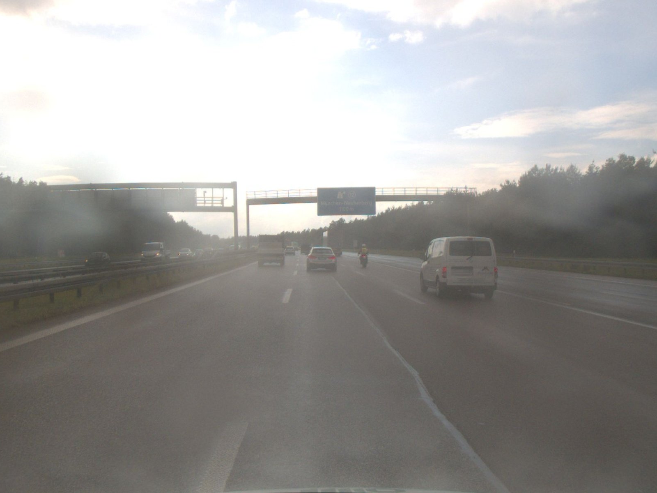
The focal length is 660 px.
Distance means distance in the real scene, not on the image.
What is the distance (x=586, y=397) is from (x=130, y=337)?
7117 mm

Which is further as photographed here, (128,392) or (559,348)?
(559,348)

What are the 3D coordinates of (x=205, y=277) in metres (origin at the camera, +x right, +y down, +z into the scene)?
(-5.87, 1.40, 31.45)

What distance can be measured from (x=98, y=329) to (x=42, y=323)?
155 cm

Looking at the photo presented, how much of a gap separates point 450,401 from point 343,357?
2.64 metres

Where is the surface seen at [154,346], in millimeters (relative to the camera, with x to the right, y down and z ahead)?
(-2634, 1440, 9991)

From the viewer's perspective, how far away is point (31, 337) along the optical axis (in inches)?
429

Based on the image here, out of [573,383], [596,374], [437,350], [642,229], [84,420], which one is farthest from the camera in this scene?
[642,229]

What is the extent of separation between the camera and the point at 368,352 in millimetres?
9334

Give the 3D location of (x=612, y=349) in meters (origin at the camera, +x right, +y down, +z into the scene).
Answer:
(4.26, 1.46, 10.01)

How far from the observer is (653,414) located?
6.18 m

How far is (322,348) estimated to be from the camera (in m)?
9.91

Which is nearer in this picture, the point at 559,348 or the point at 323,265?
the point at 559,348

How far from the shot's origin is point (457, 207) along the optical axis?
61.2ft

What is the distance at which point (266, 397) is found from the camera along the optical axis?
6.63 m

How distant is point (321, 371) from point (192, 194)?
220ft

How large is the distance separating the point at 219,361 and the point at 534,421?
4.28m

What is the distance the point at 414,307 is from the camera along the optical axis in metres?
18.8

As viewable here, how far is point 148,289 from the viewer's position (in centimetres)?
2249

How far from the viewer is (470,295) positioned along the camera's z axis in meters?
18.7

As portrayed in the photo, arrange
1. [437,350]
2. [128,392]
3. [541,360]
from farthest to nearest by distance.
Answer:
[437,350], [541,360], [128,392]

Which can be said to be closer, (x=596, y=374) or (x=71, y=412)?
(x=71, y=412)

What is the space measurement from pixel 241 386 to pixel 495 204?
13.0 m
